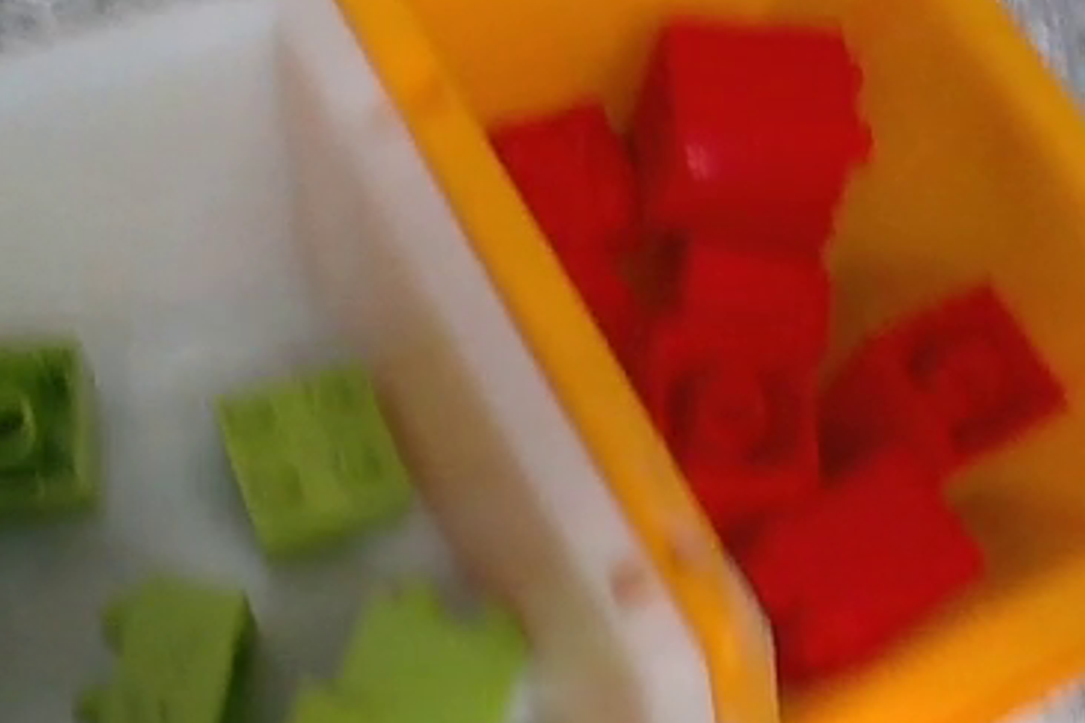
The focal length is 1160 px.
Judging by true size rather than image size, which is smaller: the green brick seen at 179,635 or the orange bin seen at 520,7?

green brick

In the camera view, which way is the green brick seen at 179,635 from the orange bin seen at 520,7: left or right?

left

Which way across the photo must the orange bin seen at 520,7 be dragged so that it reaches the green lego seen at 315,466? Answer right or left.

left

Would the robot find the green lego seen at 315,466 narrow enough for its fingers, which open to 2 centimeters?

nope

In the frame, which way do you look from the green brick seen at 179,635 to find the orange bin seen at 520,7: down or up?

up

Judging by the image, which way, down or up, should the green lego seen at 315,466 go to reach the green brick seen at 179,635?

down

